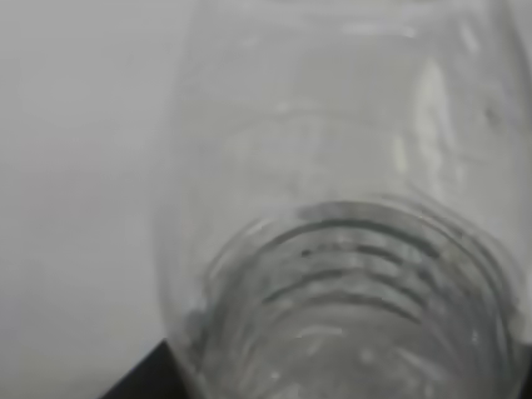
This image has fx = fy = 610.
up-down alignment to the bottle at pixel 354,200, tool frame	down 2.1 cm
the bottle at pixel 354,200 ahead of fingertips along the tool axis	12.6 cm
